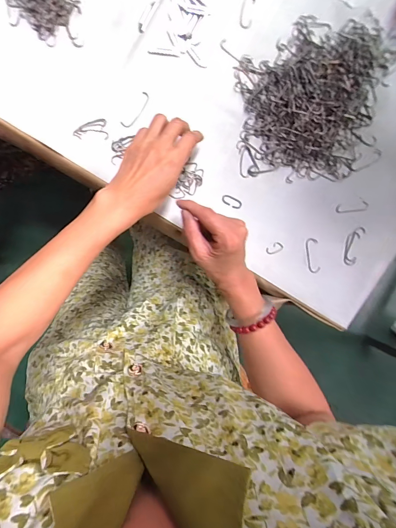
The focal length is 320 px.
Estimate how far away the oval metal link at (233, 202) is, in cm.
44.1
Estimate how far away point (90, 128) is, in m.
0.429
